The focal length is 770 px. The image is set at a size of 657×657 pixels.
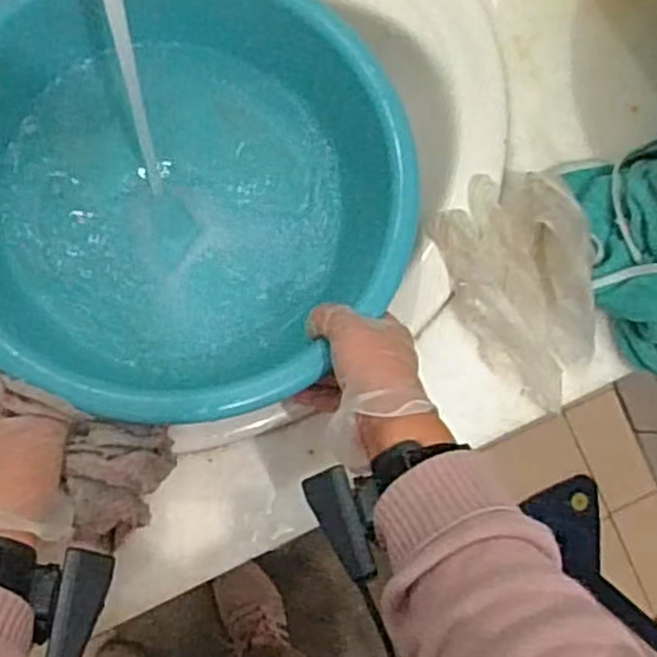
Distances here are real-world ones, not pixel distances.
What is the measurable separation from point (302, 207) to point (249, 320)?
10.7 cm

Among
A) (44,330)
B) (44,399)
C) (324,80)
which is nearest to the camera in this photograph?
(44,399)

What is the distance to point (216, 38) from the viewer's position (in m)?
0.616

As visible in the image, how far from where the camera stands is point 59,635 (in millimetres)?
418

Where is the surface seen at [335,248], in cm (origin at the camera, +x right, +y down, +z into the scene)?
(0.5, -6.5, 63.9)

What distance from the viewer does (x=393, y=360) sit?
0.486 meters

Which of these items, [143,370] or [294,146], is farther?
[294,146]

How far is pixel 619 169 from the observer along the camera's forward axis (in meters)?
0.637

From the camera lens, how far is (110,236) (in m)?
0.620

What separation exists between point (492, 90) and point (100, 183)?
326 millimetres

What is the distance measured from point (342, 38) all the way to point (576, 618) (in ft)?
1.429

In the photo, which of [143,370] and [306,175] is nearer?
[143,370]

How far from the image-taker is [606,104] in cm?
67.3

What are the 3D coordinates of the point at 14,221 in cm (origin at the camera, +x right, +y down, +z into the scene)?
(-24.3, -8.2, 58.8)

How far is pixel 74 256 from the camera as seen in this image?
0.606 meters

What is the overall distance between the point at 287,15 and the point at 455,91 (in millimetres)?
147

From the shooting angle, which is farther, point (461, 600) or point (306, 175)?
point (306, 175)

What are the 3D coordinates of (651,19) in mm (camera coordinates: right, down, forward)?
(283, -270, 707)

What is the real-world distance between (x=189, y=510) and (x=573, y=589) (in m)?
0.294

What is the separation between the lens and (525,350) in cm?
61.1

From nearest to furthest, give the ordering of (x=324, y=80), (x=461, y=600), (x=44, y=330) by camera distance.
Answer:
1. (x=461, y=600)
2. (x=44, y=330)
3. (x=324, y=80)

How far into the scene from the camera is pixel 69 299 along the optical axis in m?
0.593

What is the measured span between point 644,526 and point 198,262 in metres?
1.179
